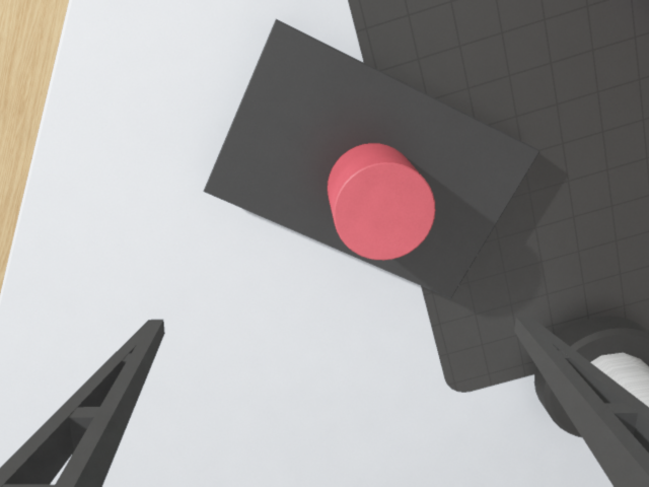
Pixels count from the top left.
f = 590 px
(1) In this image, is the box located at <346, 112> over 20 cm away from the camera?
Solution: Yes.
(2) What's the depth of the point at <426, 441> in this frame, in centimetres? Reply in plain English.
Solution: Estimated at 44.2 cm.
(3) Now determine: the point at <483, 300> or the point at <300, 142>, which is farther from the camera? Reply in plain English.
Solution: The point at <483, 300> is the farther one.
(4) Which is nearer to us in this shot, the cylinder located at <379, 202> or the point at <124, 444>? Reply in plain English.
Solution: The cylinder located at <379, 202> is the nearer one.
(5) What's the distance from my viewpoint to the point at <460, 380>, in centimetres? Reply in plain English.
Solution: Estimated at 42.5 cm.
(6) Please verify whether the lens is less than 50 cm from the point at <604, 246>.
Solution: Yes.
